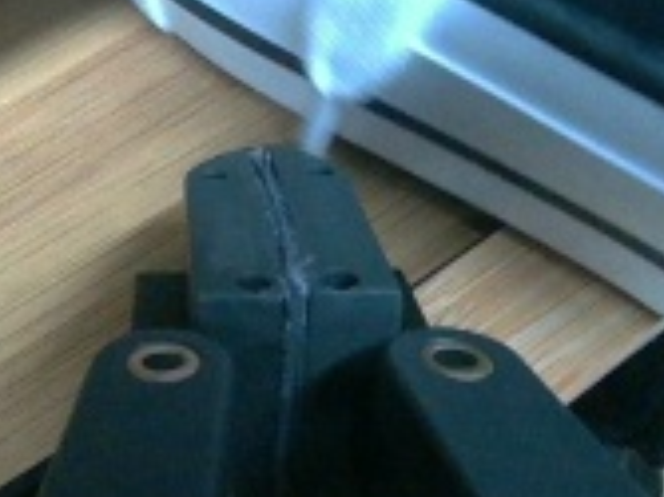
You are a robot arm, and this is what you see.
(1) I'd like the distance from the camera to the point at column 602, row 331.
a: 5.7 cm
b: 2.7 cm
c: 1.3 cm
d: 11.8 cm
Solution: d
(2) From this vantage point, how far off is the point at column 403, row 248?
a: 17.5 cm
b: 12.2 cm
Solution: b
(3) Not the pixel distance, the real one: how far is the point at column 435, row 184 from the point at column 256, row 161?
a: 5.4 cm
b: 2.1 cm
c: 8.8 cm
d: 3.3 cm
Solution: d
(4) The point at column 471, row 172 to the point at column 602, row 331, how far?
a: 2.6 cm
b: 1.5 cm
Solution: a
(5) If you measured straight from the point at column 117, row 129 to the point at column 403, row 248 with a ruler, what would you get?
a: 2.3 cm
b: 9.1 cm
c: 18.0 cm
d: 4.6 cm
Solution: d
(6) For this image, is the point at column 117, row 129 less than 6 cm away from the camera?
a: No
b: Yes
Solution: a
